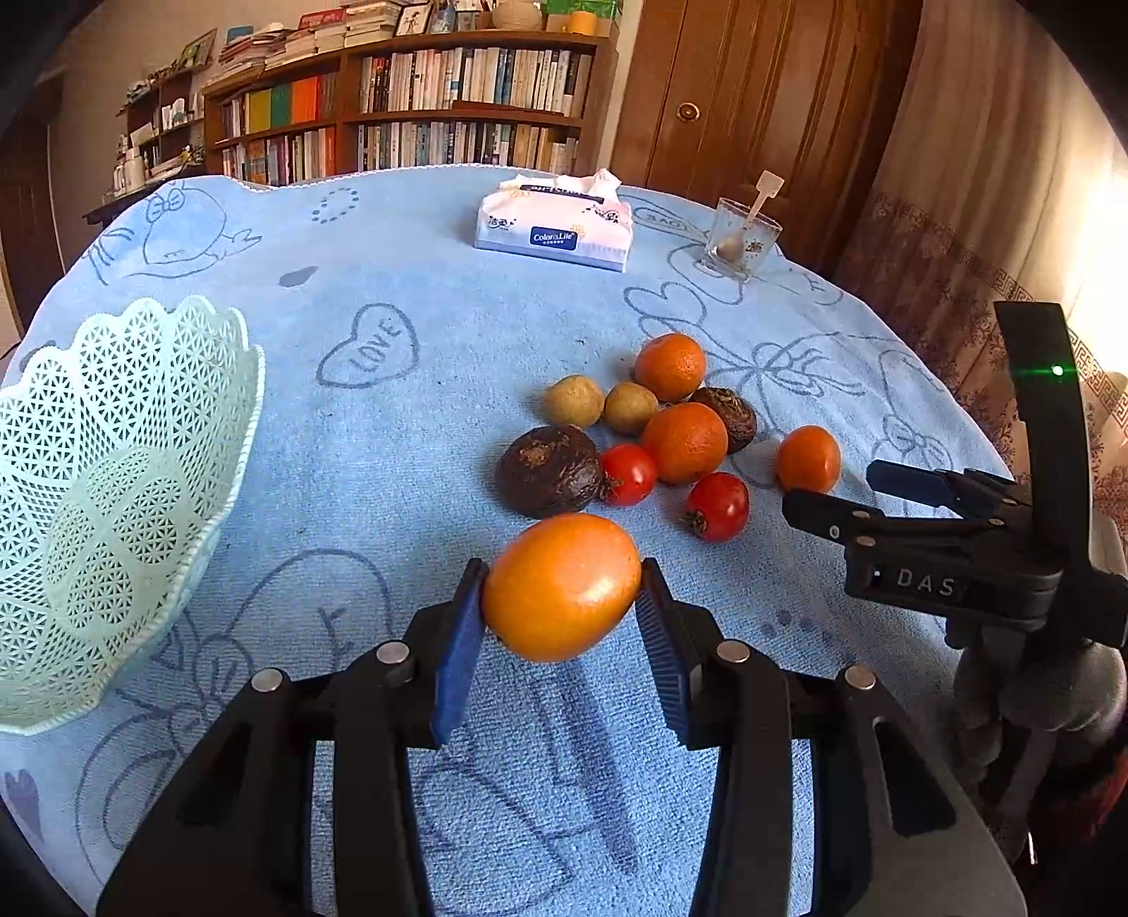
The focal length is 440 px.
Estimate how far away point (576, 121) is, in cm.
90.4
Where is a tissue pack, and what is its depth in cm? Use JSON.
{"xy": [562, 218], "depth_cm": 31.1}
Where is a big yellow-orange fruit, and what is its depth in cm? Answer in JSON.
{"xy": [562, 587], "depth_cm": 10.0}
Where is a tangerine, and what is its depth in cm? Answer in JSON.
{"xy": [683, 437], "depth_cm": 17.8}
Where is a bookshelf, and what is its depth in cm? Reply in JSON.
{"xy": [342, 119], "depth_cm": 97.1}
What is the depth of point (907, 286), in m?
0.772
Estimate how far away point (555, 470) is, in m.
0.161
